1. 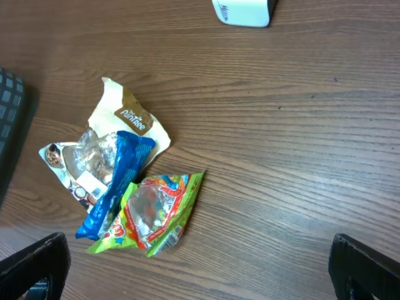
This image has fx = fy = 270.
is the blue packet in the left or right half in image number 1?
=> left
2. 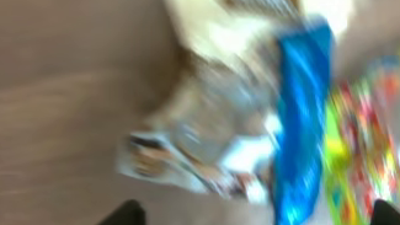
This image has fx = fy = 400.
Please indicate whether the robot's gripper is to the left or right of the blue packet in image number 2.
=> left
